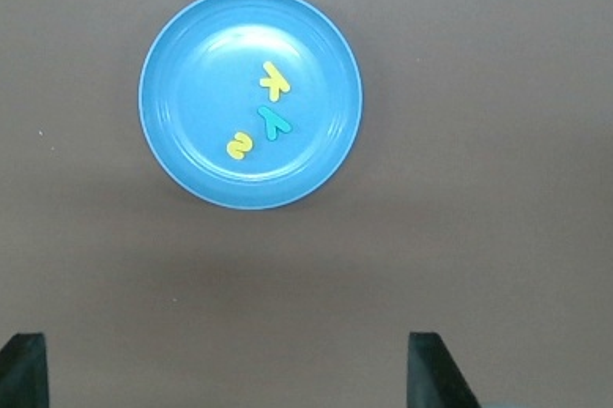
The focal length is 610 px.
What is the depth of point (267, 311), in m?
0.586
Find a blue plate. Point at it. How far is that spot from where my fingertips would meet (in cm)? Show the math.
Where the fingertips would meet: at (229, 346), depth ≈ 16.4 cm
Blue plate: at (251, 81), depth ≈ 55.7 cm
Forward = object depth - fingertip depth = 55.7 - 16.4 = 39.3 cm
Right of the fingertips ≈ -0.5 cm
Down from the fingertips ≈ -9.4 cm
Distance = √(forward² + right² + down²) = √(39.3² + (-0.5)² + (-9.4)²) = 40.4 cm
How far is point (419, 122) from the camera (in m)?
0.568
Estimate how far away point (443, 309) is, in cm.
58.5
